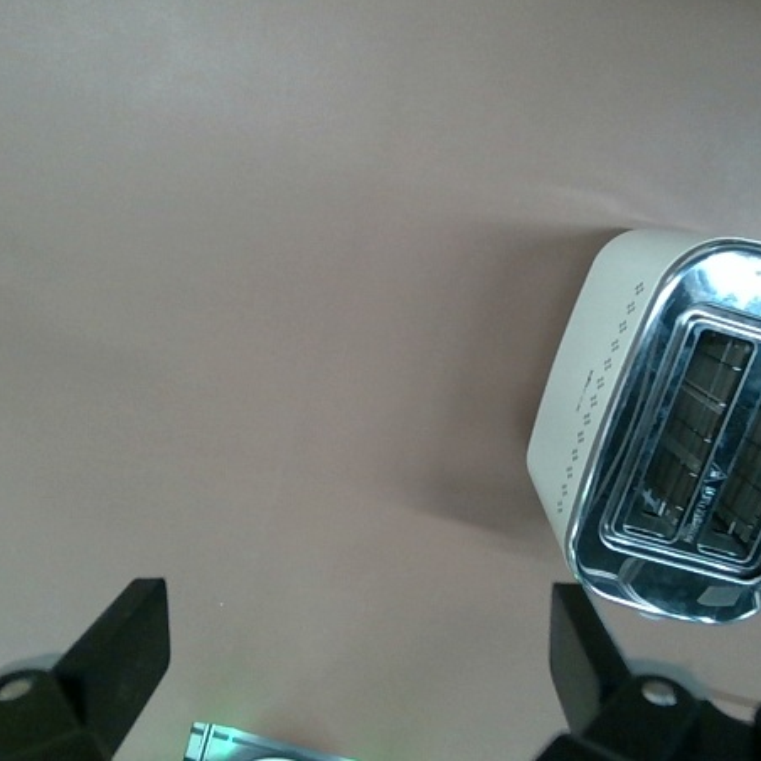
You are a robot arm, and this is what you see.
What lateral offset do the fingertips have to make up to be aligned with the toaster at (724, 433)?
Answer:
right 21.2 centimeters
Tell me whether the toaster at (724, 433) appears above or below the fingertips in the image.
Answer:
above
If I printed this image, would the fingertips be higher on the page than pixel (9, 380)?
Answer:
no
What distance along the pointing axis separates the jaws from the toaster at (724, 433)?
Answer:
approx. 24.1 centimeters
